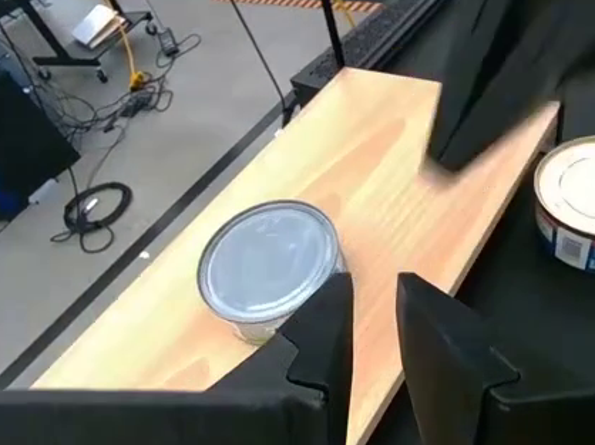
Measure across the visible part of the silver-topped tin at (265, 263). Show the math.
Actual size ≈ 8.5 cm
Edges: (213, 312), (322, 211)
Size in the image = √((322 − 213)² + (312 − 211)²) = 149 px
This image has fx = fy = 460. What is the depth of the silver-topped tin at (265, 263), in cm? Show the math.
Distance from the camera = focal length × actual size ÷ size in the image = 460 × 8.5 ÷ 149 = 26.2 cm
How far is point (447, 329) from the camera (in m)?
0.075
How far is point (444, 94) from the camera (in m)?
0.142
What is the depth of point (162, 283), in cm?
32.1
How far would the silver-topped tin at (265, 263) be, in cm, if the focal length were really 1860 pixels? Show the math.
Distance from the camera = focal length × actual size ÷ size in the image = 1860 × 8.5 ÷ 149 = 106.1 cm
